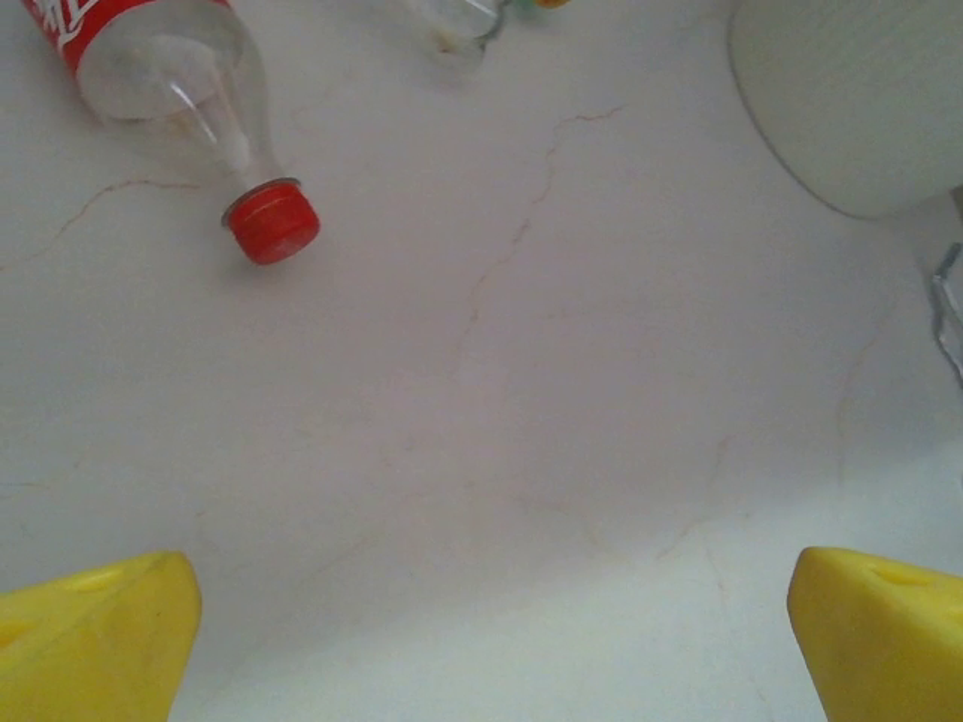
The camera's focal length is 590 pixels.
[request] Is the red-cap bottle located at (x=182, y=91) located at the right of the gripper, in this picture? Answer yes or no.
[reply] no
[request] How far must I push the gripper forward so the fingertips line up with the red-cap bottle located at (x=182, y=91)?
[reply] 14.9 centimeters ahead.
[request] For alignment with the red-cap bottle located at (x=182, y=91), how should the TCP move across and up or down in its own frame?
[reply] It's 10.4 centimeters left and 6.8 centimeters up in the gripper's frame.
